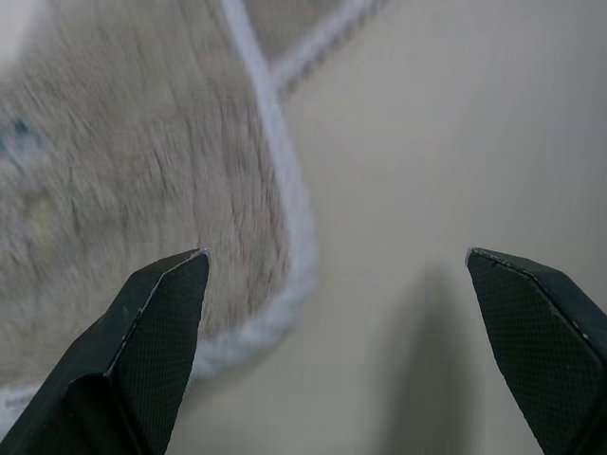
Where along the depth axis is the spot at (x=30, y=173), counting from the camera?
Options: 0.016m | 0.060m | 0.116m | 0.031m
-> 0.116m
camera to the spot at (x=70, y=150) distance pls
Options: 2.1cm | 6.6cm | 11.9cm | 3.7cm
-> 11.9cm
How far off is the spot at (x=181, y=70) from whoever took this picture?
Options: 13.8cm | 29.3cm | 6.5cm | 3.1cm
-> 13.8cm
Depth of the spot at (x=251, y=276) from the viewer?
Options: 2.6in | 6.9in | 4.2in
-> 4.2in
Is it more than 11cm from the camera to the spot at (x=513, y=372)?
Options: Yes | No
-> No
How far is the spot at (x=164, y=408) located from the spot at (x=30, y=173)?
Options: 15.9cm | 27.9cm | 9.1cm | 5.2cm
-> 9.1cm
